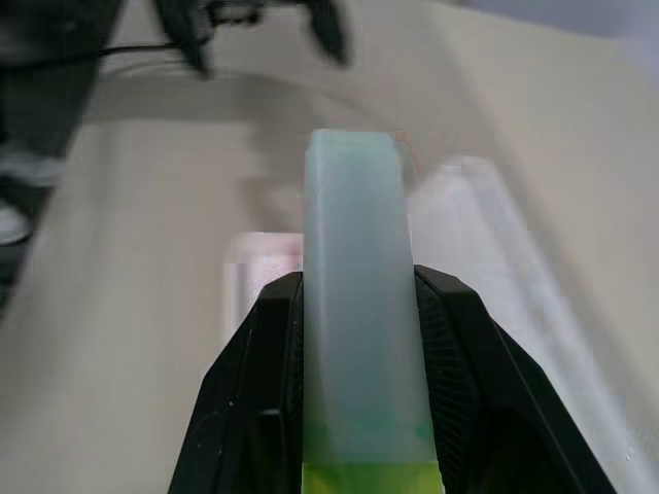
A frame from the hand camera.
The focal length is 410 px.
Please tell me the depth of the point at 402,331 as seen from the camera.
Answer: I'd estimate 0.081 meters.
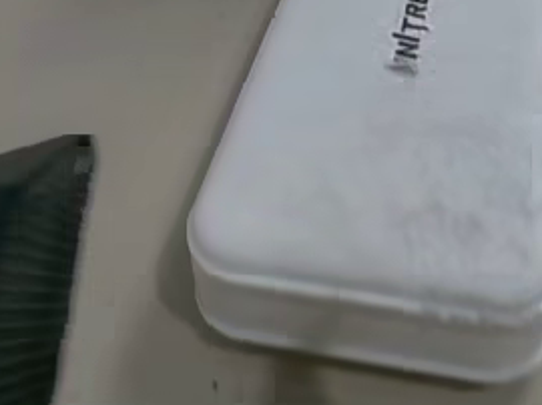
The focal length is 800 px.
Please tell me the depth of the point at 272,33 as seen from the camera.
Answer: I'd estimate 0.227 meters.
